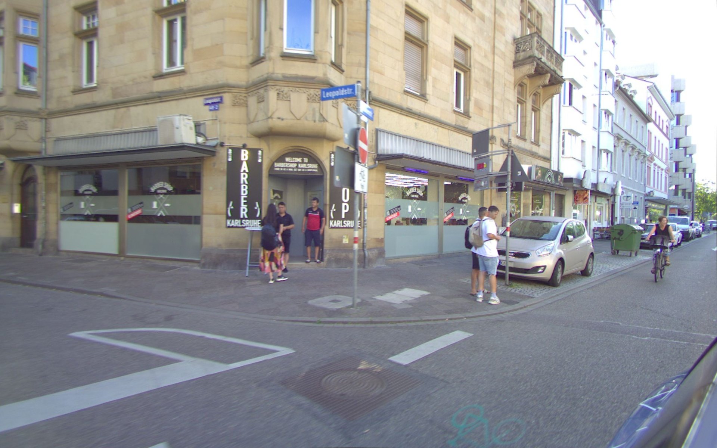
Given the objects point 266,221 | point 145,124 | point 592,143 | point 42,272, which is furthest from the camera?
point 592,143

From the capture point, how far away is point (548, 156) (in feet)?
63.6

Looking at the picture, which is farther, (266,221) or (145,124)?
(145,124)

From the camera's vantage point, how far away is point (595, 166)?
2481 cm

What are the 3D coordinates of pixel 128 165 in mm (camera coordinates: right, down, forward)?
(-6623, -1547, 10896)

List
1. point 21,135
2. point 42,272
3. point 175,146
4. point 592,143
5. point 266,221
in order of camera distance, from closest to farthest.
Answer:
point 266,221 < point 175,146 < point 42,272 < point 21,135 < point 592,143

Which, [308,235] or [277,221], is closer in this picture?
[277,221]

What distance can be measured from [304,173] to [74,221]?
26.2 ft

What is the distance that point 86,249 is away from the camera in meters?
11.7

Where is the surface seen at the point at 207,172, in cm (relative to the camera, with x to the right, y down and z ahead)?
(-383, -119, 970)

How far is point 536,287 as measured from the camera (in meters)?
8.20

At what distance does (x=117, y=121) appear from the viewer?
1101 centimetres

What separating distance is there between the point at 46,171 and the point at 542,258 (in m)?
15.3

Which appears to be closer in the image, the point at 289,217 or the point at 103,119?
the point at 289,217

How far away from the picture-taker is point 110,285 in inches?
310

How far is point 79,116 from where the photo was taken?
11.7 metres

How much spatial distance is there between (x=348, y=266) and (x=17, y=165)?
494 inches

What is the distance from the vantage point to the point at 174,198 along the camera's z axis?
1018 cm

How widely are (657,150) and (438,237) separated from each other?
4394 centimetres

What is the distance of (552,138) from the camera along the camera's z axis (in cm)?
1994

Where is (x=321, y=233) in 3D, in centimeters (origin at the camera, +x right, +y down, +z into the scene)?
(-87, 36, 987)

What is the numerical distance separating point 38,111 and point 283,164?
9.08 m

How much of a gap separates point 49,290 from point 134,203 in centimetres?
353
